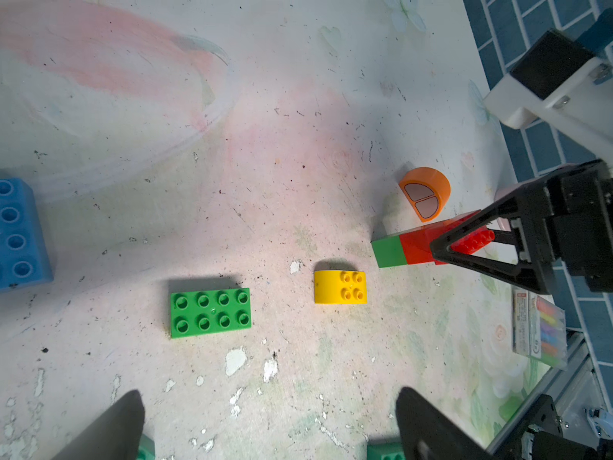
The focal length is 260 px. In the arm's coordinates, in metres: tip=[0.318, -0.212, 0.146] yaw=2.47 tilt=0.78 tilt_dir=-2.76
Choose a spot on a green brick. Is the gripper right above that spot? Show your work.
Green brick: pixel (205, 312)
Going straight down, the gripper lands at: (198, 341)
Error right in the image ≈ 0.000 m
Error up in the image ≈ 0.022 m
Image right, in the arm's axes = (cos(yaw), sin(yaw)) = (cos(2.47), sin(2.47)) = (-0.783, 0.622)
Image up, in the arm's axes = (-sin(yaw), cos(yaw)) = (-0.622, -0.783)
Move = error right × image right + error up × image up = 0.000 × (-0.783, 0.622) + 0.022 × (-0.622, -0.783) = (-0.014, -0.017) m
Goal = tip + move = (0.318, -0.212) + (-0.014, -0.017) = (0.304, -0.229) m
Length of the move = √((-0.014)² + (-0.017)²) = 0.022 m
Lined up (within 0.02 m)? 0.022 ≥ 0.02, so no
